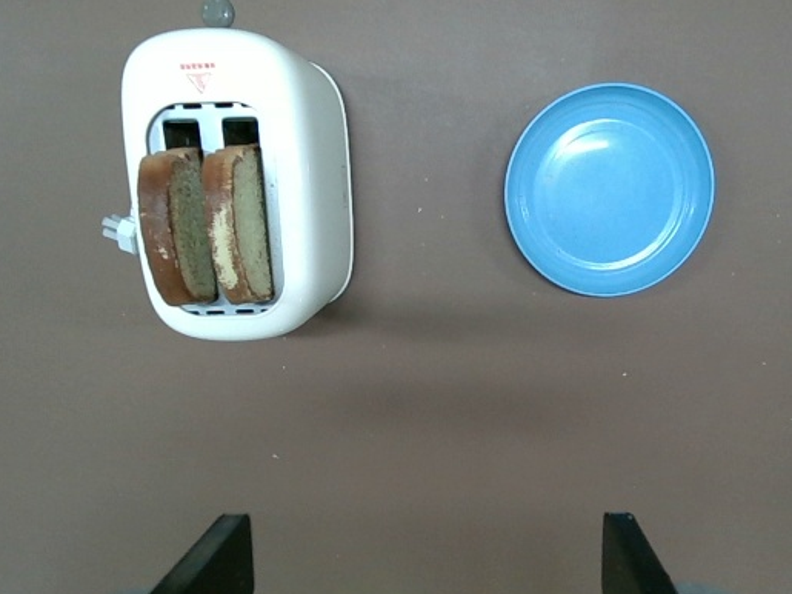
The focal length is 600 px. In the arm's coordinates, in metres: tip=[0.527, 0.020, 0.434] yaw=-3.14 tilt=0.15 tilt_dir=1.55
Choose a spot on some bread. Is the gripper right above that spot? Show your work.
Bread: pixel (169, 182)
Where the gripper would land: (457, 260)
Gap right in the picture ≈ -0.174 m
Gap up in the picture ≈ 0.088 m
Picture right, in the arm's axes = (cos(yaw), sin(yaw)) = (cos(-3.14), sin(-3.14)) = (-1.000, -0.002)
Picture up, in the arm's axes = (-sin(yaw), cos(yaw)) = (0.002, -1.000)
Move = gap right × picture right + gap up × picture up = -0.174 × (-1.000, -0.002) + 0.088 × (0.002, -1.000) = (0.174, -0.088) m
Target = tip + move = (0.527, 0.020) + (0.174, -0.088) = (0.701, -0.068) m
Distance to move = √(0.174² + (-0.088)²) = 0.195 m
Lined up (within 0.02 m)? 0.195 ≥ 0.02, so no
